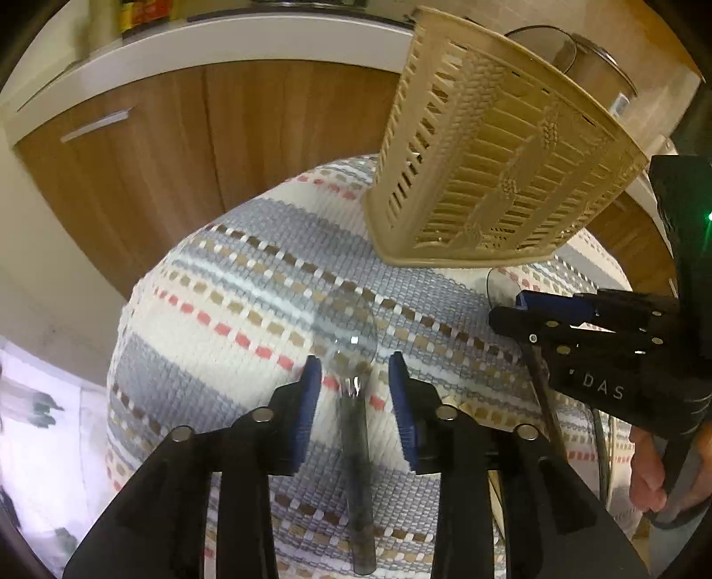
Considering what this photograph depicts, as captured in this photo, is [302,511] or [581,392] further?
[302,511]

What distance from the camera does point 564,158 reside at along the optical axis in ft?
0.30

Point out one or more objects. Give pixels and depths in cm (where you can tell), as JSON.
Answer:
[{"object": "woven striped cloth", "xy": [232, 285], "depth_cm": 14.7}, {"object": "beige slatted plastic basket", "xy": [485, 178], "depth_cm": 11.0}, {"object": "clear plastic spoon", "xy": [352, 356]}]

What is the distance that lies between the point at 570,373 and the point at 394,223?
0.12m

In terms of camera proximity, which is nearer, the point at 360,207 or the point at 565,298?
the point at 565,298

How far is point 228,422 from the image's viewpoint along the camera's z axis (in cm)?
11.7

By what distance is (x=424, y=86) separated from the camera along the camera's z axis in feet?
0.30

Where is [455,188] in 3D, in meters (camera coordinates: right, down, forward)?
(0.048, -0.051, 0.118)

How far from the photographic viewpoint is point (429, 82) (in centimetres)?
8.6

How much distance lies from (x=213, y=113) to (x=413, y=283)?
0.979ft

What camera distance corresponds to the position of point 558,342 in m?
0.10

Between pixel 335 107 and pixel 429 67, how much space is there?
22.4cm

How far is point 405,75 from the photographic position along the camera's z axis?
0.342ft

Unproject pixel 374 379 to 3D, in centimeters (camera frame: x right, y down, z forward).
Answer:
(1.0, 4.5, 14.1)

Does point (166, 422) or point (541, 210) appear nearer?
point (166, 422)

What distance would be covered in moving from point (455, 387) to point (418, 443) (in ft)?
0.29

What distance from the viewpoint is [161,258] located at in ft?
1.54

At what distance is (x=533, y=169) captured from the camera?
0.336ft
